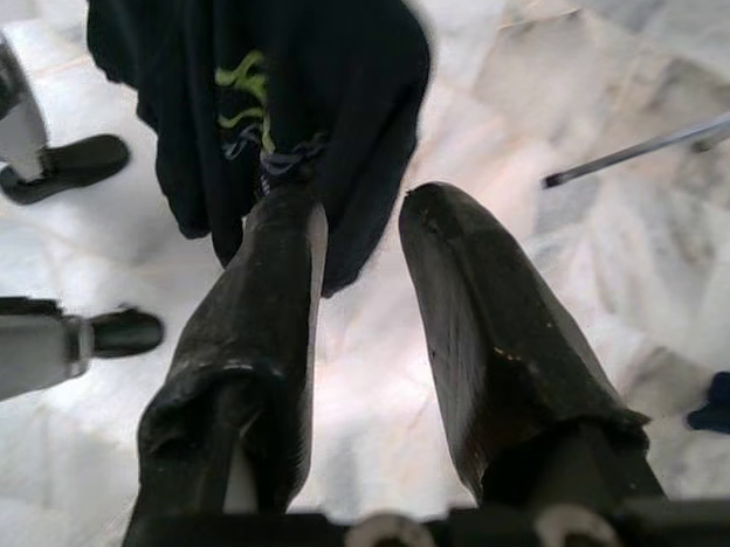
From the camera, the surface at (653,104) is more distant than the surface at (35,310) by 0.590 m.
The surface at (129,314) and the surface at (13,83) are 0.378 m apart.
The surface at (129,314) sits 0.754 m from the camera.
Comparing the surface at (576,260) with the surface at (82,323), the nearer to the camera is the surface at (82,323).
The surface at (13,83) appears at a camera distance of 0.482 m.
Going straight from the surface at (35,310) to the surface at (576,260) covers 0.903 m.
